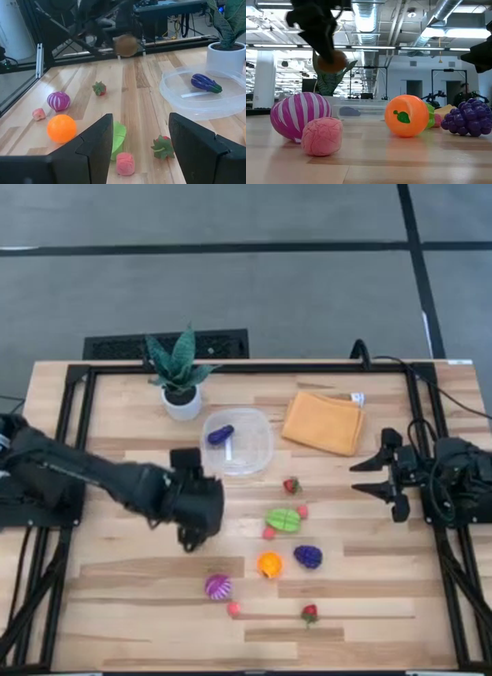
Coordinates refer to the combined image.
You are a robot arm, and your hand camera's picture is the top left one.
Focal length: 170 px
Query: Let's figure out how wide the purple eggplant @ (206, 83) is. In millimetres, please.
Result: I'd say 30 millimetres.
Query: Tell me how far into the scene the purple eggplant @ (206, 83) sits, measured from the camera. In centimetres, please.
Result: Approximately 39.5 centimetres.
